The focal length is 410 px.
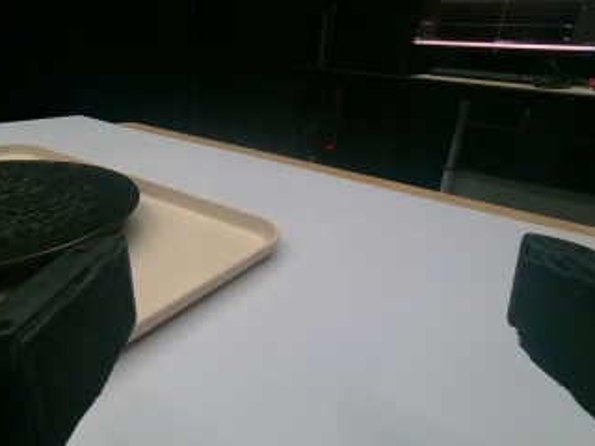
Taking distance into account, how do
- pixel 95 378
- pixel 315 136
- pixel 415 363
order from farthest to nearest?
pixel 315 136 → pixel 415 363 → pixel 95 378

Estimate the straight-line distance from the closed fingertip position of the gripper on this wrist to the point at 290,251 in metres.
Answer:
0.182

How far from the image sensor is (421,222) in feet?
1.196

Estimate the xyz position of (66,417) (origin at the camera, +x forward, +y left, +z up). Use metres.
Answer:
(0.065, 0.038, -0.032)

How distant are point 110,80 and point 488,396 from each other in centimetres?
155.5

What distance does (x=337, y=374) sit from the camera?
18.4 centimetres

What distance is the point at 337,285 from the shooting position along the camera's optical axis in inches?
10.05

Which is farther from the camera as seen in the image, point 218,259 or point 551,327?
point 218,259

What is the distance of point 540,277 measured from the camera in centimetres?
8.3

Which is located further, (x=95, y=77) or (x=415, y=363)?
(x=95, y=77)

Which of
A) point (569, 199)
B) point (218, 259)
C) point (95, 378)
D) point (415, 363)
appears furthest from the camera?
point (569, 199)

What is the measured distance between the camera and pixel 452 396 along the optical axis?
177mm

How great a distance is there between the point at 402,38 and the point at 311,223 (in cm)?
153.4

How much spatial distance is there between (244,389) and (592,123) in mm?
1739

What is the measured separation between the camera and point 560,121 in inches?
59.39

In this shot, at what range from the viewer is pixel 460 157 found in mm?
1665

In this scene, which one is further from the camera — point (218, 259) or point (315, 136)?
point (315, 136)

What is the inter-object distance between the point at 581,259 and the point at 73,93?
1529 mm

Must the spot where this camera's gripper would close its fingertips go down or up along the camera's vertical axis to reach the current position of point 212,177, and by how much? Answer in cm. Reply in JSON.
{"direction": "up", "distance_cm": 5.6}

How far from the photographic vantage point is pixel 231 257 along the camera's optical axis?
27.3cm

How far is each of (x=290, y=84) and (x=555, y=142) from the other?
3.354 feet

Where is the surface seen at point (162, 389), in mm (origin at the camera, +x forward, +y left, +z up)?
(169, 57, -71)

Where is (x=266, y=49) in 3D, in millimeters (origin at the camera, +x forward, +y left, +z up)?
(1628, 125, 704)

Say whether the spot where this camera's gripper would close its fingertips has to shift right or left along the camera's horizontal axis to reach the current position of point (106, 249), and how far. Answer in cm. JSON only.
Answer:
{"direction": "left", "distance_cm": 4.3}

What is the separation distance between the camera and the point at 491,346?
21.0 cm

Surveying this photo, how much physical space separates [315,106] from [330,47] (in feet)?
1.064

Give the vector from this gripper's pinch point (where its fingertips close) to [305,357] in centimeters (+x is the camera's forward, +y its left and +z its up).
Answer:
(8.0, 0.1, -5.8)
